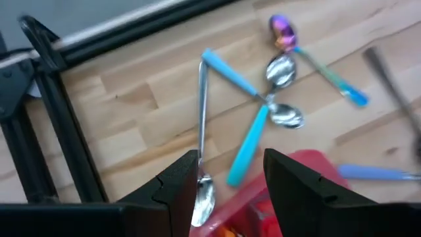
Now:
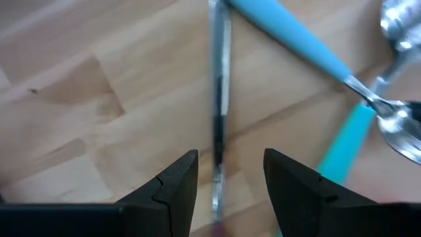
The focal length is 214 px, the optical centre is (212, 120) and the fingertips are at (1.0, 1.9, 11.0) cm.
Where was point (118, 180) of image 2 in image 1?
[151, 141]
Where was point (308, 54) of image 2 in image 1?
[239, 85]
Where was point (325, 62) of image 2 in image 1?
[246, 88]
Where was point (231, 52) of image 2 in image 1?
[208, 83]
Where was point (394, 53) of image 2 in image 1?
[274, 86]
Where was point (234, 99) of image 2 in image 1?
[208, 104]
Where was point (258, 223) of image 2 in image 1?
[220, 165]
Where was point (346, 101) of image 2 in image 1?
[257, 105]
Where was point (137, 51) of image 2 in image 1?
[166, 81]
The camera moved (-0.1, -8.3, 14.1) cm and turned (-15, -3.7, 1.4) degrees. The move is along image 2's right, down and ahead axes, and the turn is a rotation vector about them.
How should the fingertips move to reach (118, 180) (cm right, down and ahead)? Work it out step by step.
Same point in image 1: (151, 141)
Lens distortion: small
Corrected for the turn = (151, 141) rotated by (15, 3.7, -1.4) degrees = (165, 86)
Parallax in y = 86 - 180 = -94 px
Pixels from centre = 86 - 120 = -34 px
Depth = (focal length · move down - pixels from centre · move ahead) / parallax = (214 · (-8.3) - (-34) · 14.1) / (-94) = (-1776.2 - (-479.4)) / (-94) = -1296.8 / (-94) = 13.8 cm
Right of the camera = (x - centre x) · depth / focal length = (118 - 212) · 13.8 / 214 = -6.1 cm
Down from the camera = (y - centre y) · depth / focal length = (180 - 120) · 13.8 / 214 = 3.9 cm
Offset = (right, down, depth) - fingertips = (-6.1, 3.9, 13.8) - (1.0, 1.9, 11.0) = (-7.1, 2.0, 2.8) cm
Is that point where the fingertips would close? no
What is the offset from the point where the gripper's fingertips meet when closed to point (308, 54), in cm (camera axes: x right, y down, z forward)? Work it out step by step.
Same point in image 1: (239, 85)
Lens distortion: small
Corrected for the turn = (239, 85) rotated by (15, 3.7, -1.4) degrees = (254, 22)
Parallax in x = 254 - 308 = -54 px
Pixels from centre = 254 - 212 = 42 px
Depth = (focal length · move right - pixels from centre · move ahead) / parallax = (214 · (-0.1) - 42 · 14.1) / (-54) = (-21.4 - 592.2) / (-54) = -613.6 / (-54) = 11.4 cm
Right of the camera = (x - centre x) · depth / focal length = (308 - 212) · 11.4 / 214 = 5.1 cm
Down from the camera = (y - centre y) · depth / focal length = (54 - 120) · 11.4 / 214 = -3.5 cm
Offset = (right, down, depth) - fingertips = (5.1, -3.5, 11.4) - (1.0, 1.9, 11.0) = (4.1, -5.4, 0.4) cm
Is that point where the fingertips would close? no
